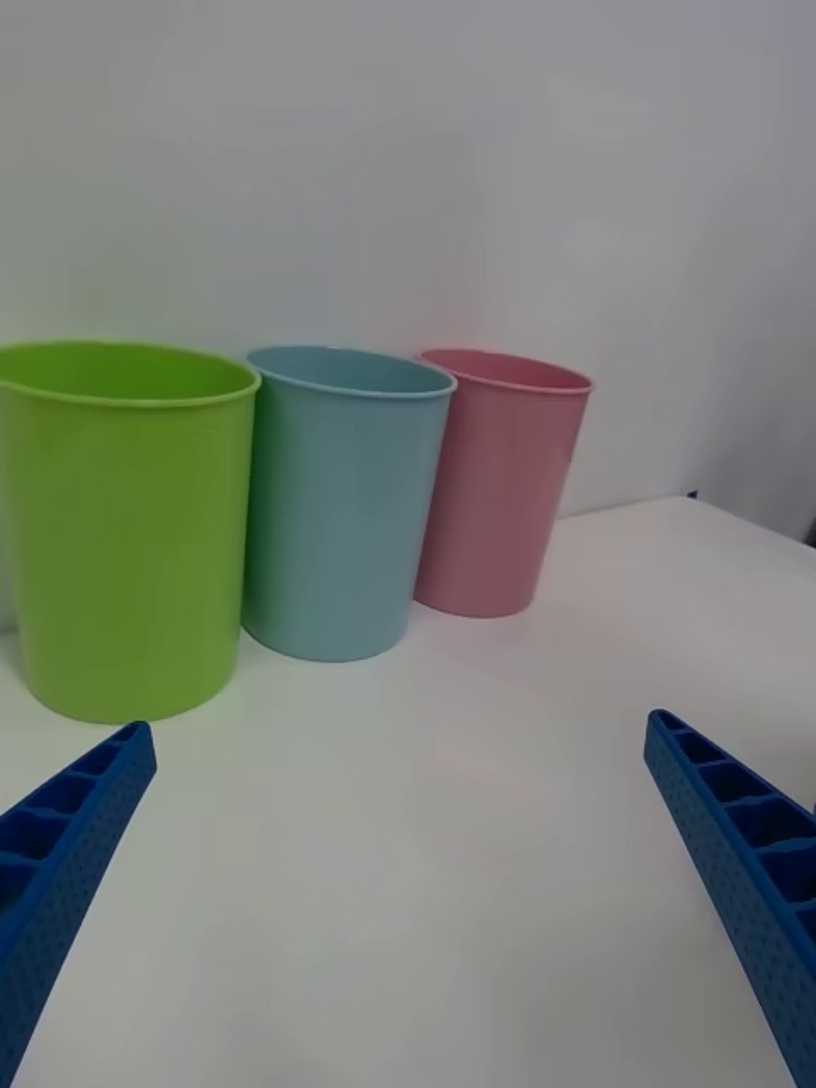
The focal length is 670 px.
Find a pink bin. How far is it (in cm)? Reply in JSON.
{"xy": [509, 444], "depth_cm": 57.0}
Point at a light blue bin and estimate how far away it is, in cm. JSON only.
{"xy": [344, 470], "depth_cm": 46.9}
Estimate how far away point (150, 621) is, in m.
0.417
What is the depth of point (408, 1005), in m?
0.304
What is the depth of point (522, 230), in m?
0.671
